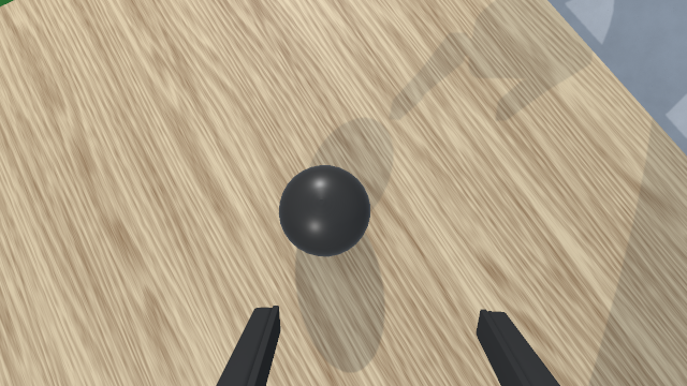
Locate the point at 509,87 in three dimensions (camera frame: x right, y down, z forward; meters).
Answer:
(0.151, -0.096, 0.295)

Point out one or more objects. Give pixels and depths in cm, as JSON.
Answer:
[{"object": "ball", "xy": [324, 210], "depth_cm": 20.5}]

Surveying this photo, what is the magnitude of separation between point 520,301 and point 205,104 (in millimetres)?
314

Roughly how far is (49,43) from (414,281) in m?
0.40

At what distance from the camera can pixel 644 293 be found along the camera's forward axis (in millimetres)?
255

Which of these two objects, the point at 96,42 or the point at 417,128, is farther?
the point at 96,42

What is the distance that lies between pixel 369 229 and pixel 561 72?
0.23 meters

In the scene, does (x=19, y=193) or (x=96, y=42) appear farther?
(x=96, y=42)

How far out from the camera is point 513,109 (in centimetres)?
29.1

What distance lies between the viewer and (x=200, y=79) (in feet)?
0.99

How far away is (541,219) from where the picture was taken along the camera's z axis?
0.27 meters

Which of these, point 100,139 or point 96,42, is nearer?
point 100,139

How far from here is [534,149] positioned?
282 millimetres

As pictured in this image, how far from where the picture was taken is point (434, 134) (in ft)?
0.94

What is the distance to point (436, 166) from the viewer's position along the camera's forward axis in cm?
28.0

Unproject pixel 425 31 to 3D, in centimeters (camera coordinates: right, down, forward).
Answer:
(7.8, -15.4, 30.9)

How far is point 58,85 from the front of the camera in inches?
11.85

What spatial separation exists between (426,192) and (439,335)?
113 mm
